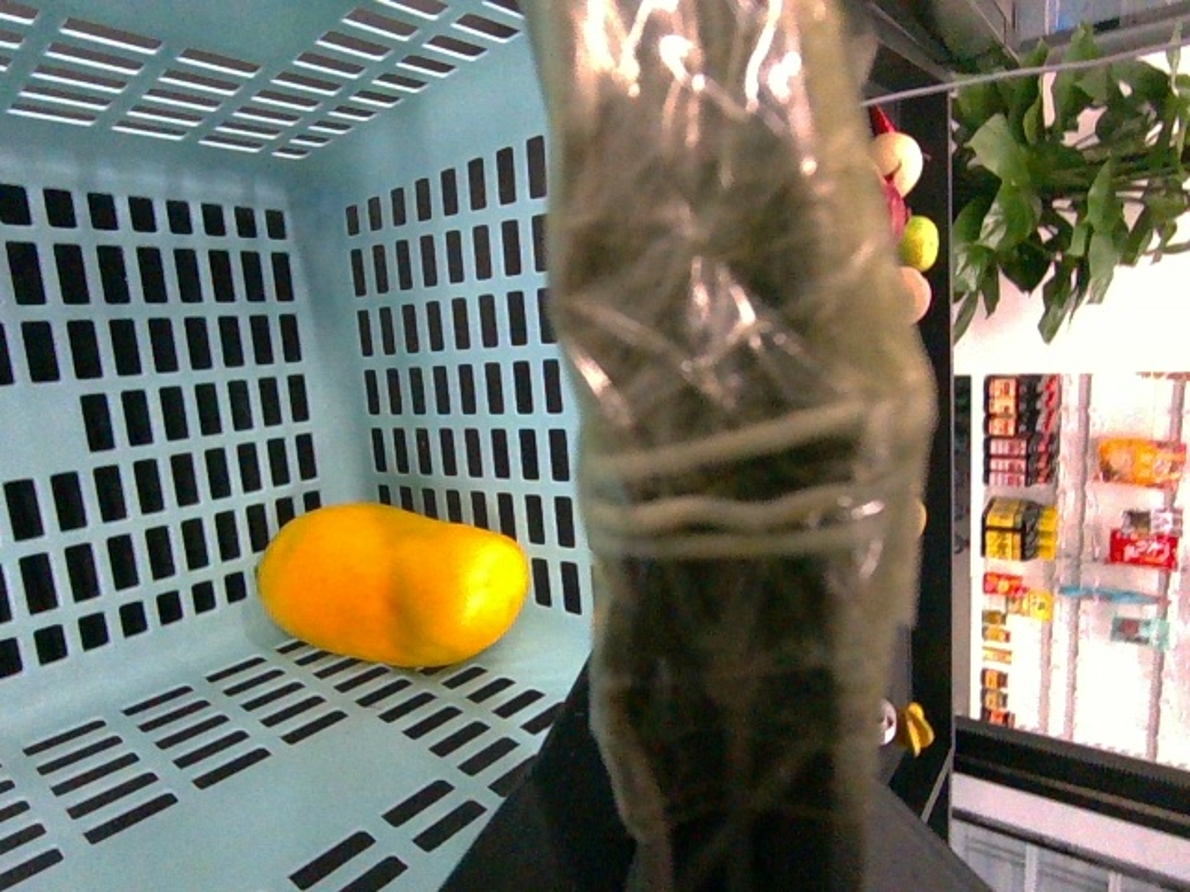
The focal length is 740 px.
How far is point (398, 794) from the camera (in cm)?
22.9
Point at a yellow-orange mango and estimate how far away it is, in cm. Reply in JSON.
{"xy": [393, 586], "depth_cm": 29.5}
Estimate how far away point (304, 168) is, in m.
0.32
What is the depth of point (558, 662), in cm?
29.1
